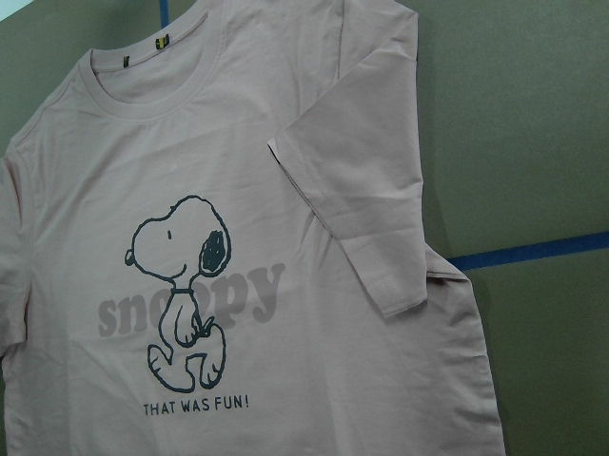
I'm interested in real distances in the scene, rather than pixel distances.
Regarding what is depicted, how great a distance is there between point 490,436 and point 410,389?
5.6 centimetres

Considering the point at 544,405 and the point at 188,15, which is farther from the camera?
the point at 188,15

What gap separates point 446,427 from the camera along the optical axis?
294 mm

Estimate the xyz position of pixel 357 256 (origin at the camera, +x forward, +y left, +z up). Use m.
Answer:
(0.329, -0.039, -0.022)

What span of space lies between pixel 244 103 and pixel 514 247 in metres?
0.250

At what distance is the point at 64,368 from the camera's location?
0.448 metres

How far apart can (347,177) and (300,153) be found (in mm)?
47

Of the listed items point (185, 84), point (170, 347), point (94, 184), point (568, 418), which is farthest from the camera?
point (94, 184)

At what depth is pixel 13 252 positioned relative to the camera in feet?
1.638

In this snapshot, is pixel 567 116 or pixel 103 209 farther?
pixel 103 209

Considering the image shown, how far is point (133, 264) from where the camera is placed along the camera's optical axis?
0.425 metres

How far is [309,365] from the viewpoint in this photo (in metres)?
0.339

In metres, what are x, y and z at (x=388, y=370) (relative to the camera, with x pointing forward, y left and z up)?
(0.315, -0.059, -0.103)

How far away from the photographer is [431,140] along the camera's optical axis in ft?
1.055

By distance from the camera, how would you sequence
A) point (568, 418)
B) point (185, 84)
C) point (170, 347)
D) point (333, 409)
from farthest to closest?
point (185, 84), point (170, 347), point (333, 409), point (568, 418)

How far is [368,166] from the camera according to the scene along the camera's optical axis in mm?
335

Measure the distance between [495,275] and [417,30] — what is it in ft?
0.626

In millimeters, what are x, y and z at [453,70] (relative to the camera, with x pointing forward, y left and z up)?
(320, -107, 114)

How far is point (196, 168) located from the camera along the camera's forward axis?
0.405 m

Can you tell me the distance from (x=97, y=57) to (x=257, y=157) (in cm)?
24.2

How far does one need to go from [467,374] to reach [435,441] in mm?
51

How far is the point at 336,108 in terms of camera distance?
0.351 meters

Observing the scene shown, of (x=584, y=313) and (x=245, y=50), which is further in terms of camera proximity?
(x=245, y=50)
